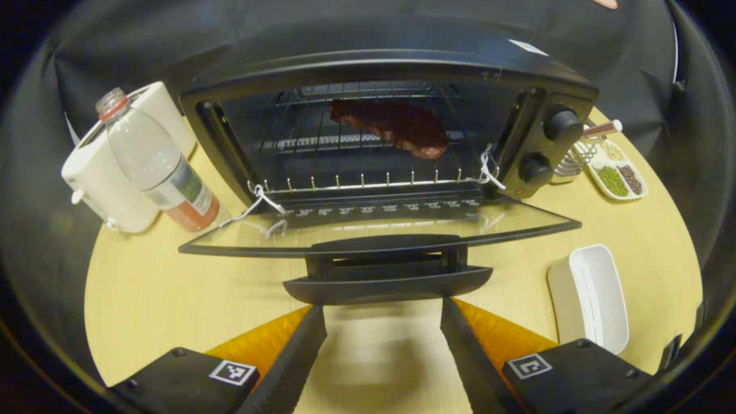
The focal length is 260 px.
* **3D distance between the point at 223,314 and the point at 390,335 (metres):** 0.165
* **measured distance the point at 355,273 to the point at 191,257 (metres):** 0.232
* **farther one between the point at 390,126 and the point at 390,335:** point at 390,126
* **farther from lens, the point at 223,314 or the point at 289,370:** point at 223,314
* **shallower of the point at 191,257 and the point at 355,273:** point at 355,273
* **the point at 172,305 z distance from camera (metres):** 0.210
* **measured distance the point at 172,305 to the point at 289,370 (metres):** 0.237
